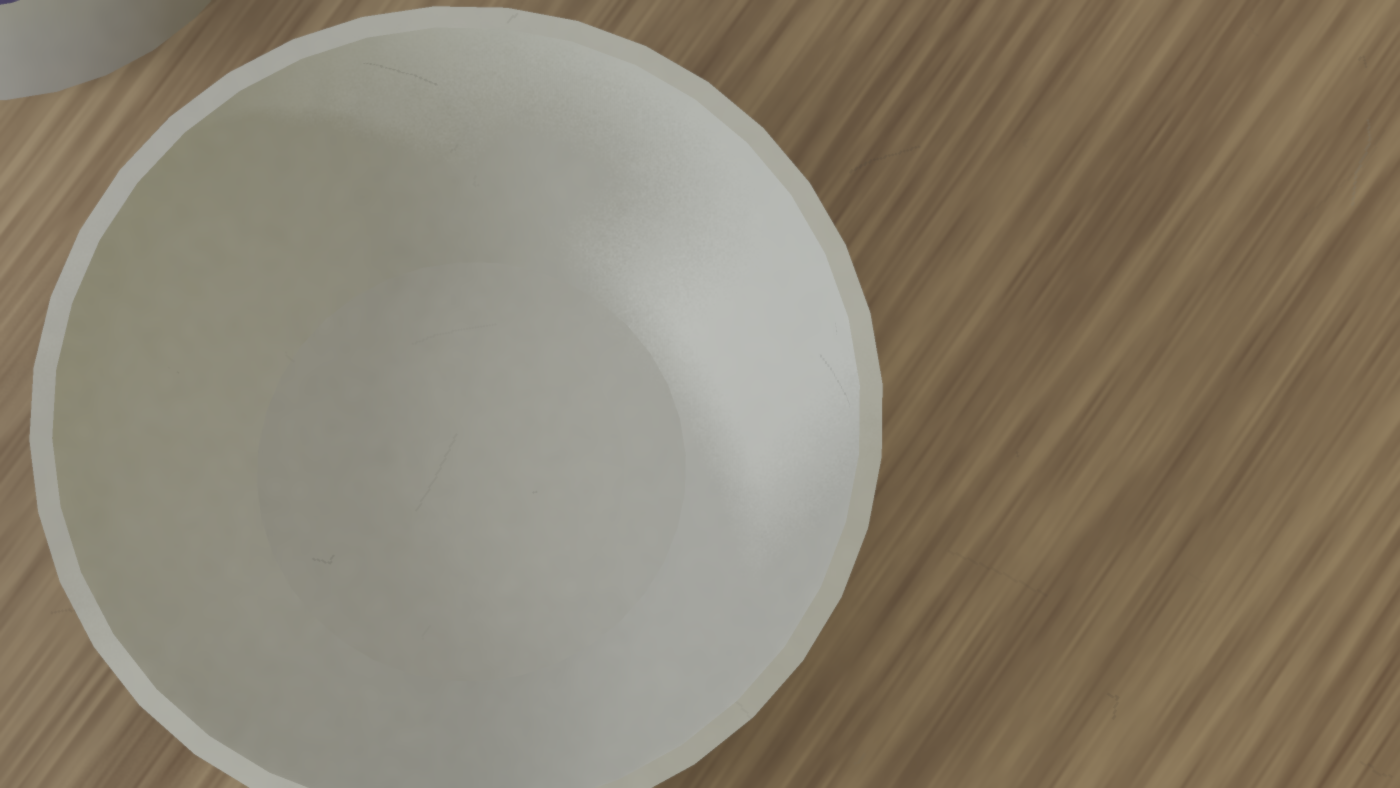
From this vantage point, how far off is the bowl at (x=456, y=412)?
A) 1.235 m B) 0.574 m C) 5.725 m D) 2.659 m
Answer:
B
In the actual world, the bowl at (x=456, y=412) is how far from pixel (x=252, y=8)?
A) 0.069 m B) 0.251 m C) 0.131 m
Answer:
A
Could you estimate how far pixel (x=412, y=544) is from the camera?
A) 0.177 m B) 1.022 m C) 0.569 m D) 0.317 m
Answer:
C
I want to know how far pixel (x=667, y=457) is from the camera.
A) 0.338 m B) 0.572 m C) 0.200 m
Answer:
B
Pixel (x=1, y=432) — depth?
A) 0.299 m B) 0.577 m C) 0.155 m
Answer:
B
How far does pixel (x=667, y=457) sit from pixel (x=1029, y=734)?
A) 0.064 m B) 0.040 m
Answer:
A
